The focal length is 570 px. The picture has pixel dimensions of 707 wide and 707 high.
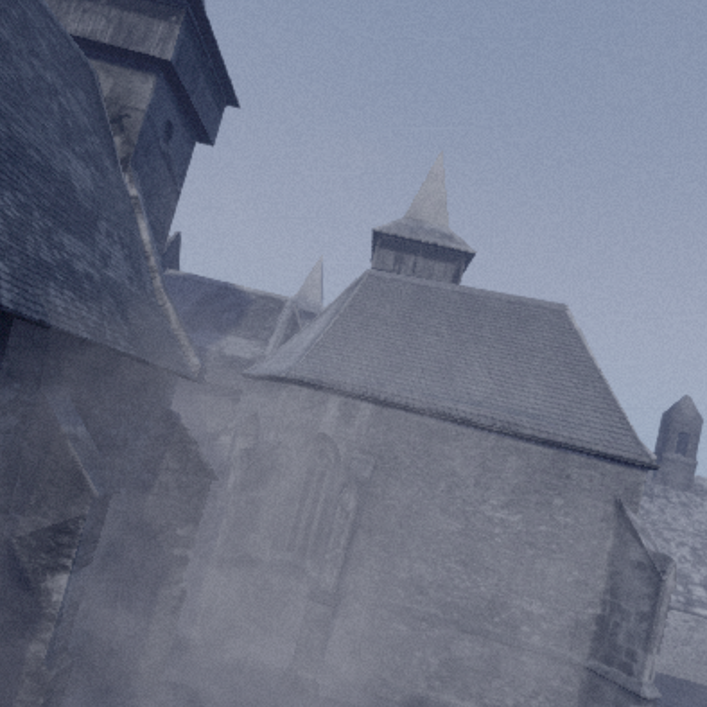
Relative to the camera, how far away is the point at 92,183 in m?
11.4

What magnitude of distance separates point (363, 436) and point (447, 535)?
351 centimetres

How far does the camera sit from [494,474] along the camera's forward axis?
1512cm

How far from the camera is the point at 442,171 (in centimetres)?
2717

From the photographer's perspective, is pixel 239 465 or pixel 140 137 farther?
pixel 239 465

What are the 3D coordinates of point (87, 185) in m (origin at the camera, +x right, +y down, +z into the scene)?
(-5.02, -3.12, 11.06)

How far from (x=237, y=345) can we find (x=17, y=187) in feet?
49.4

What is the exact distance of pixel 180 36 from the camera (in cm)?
1380

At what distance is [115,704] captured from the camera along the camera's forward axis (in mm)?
11345

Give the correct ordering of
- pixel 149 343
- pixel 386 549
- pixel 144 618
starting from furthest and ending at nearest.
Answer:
1. pixel 386 549
2. pixel 144 618
3. pixel 149 343

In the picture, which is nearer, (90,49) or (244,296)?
(90,49)

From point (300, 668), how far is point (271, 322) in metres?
14.3

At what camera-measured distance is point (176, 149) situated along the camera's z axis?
15.9 meters

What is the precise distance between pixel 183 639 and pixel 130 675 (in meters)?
2.50

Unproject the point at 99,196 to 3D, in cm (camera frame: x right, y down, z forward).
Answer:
(-500, -305, 1154)

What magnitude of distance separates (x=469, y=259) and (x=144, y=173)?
15.0 metres

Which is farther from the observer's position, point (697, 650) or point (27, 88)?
point (697, 650)

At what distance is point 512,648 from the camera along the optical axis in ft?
45.9

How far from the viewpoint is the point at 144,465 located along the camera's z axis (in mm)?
12424

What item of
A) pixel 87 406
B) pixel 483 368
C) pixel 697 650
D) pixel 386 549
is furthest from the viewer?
pixel 697 650

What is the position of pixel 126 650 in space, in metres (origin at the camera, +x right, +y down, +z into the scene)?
(-4.97, 6.52, 12.17)

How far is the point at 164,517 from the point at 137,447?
1.86 metres

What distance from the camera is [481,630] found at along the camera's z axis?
14331 mm
